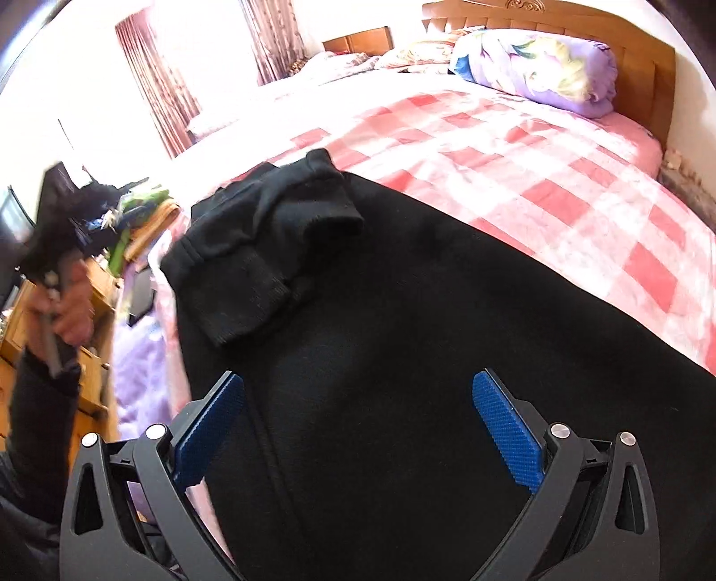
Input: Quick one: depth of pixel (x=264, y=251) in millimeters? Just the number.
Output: 203
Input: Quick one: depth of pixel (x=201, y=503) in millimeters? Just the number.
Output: 124
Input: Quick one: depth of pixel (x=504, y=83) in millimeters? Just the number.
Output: 738
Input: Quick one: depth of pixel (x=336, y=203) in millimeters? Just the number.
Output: 206
